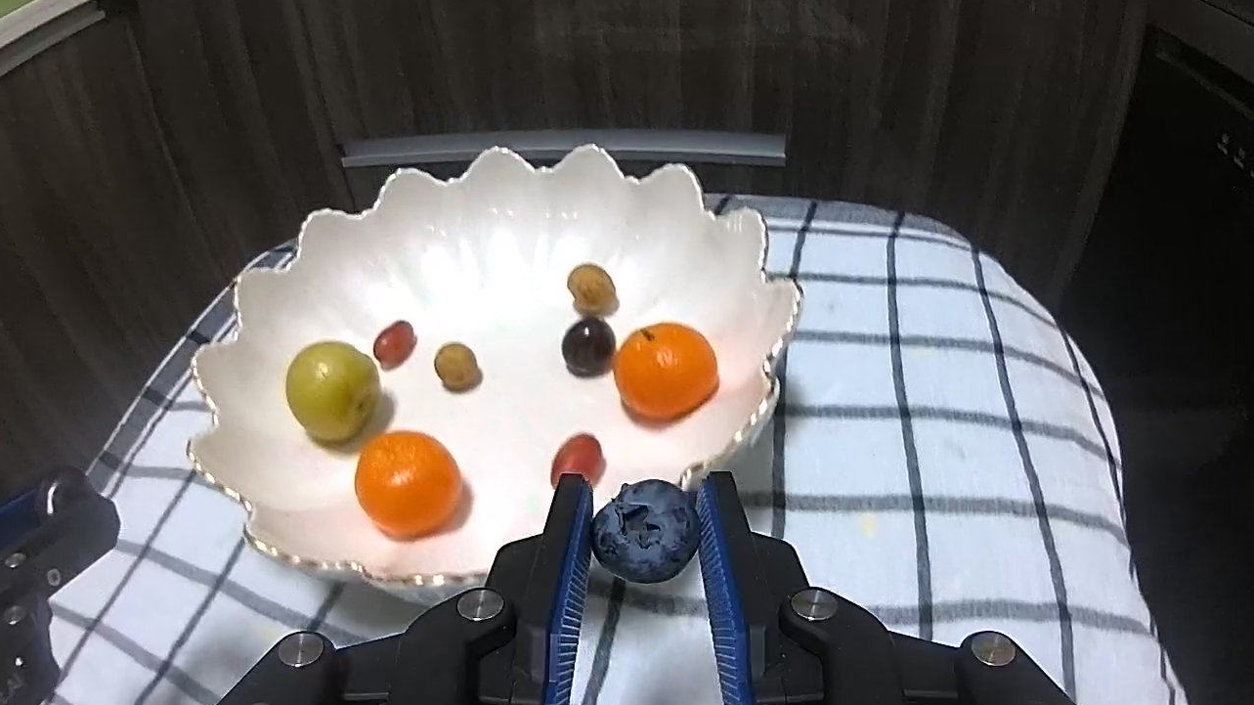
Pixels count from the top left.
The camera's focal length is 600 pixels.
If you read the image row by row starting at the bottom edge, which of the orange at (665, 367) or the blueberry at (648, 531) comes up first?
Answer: the blueberry
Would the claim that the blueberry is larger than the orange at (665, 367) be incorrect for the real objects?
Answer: yes
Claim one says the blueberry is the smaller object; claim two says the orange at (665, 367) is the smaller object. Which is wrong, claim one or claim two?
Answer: claim two
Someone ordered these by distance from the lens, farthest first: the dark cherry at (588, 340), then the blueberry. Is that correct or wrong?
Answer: correct
